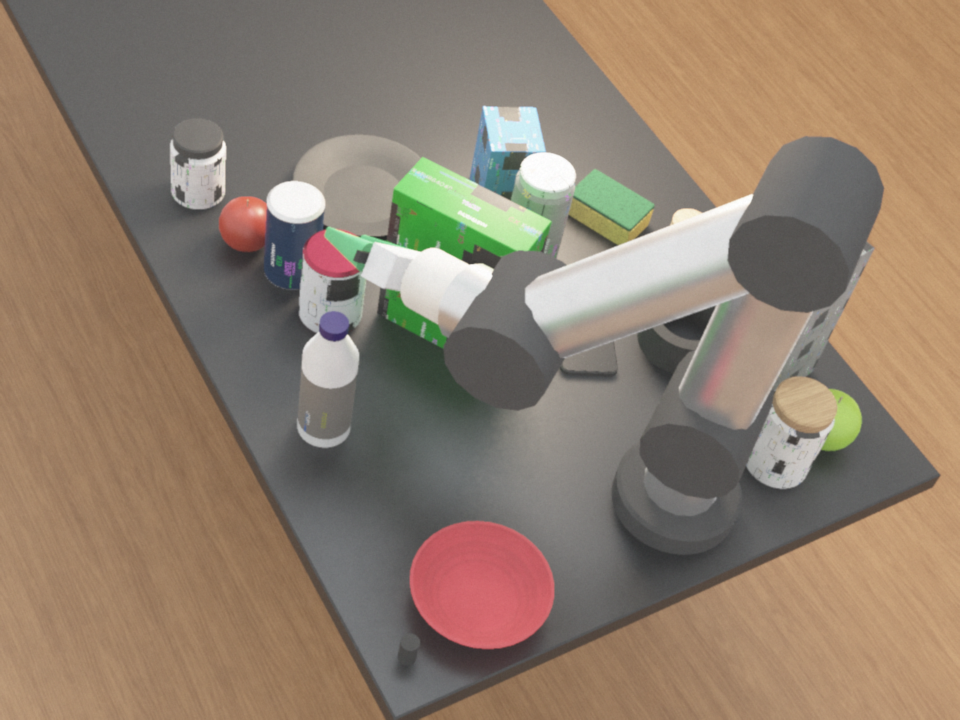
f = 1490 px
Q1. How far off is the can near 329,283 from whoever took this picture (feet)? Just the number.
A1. 5.4

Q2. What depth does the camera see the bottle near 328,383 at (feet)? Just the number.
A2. 5.1

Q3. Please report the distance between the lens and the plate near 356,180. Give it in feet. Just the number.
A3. 6.2

